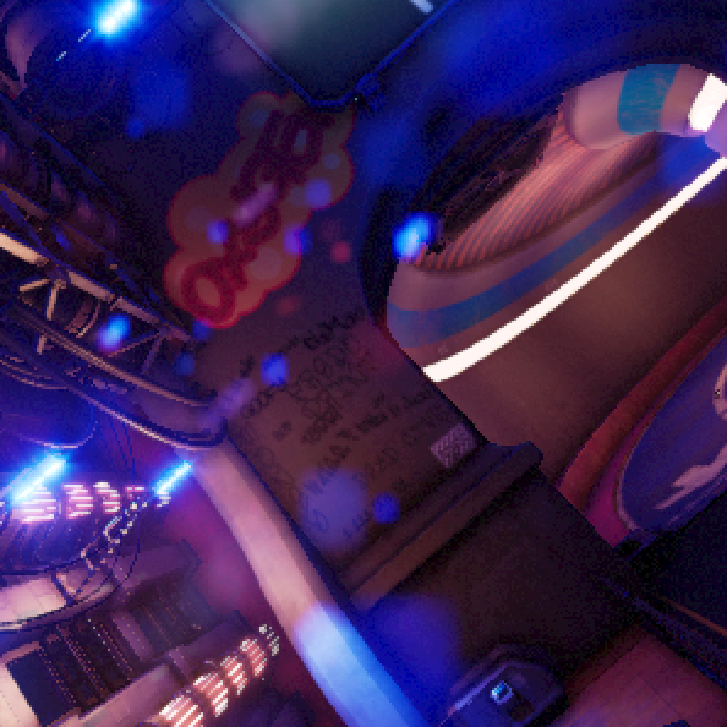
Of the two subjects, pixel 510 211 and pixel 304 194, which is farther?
pixel 510 211

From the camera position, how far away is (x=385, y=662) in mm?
16620

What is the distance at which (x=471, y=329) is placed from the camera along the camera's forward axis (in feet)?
139

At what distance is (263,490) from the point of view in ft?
57.5

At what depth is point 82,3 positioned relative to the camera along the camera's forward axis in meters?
18.5

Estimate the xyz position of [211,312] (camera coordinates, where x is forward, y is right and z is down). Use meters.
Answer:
(19.97, -4.02, -1.40)

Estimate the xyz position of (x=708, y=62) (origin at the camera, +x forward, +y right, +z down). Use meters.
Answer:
(24.48, 10.07, -9.11)

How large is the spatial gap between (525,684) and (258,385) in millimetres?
8575

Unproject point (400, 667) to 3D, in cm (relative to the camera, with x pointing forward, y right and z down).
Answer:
(1748, 61, 628)

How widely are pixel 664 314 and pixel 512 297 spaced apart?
13118 millimetres

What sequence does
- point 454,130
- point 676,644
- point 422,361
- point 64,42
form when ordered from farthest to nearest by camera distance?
1. point 422,361
2. point 454,130
3. point 64,42
4. point 676,644

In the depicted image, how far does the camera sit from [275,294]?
1988 centimetres

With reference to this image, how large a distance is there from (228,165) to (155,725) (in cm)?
1364

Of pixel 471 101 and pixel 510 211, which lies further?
pixel 510 211

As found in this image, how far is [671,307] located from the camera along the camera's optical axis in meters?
55.7

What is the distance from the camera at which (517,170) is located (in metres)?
30.0

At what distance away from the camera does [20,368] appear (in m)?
12.2

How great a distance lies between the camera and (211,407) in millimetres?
19644

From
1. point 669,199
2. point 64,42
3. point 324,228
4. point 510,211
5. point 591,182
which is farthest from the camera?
point 669,199

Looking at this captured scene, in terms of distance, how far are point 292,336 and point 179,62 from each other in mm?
8417

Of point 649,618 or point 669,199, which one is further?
point 669,199

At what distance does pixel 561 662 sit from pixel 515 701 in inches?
90.5

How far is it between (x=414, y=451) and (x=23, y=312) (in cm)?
1068
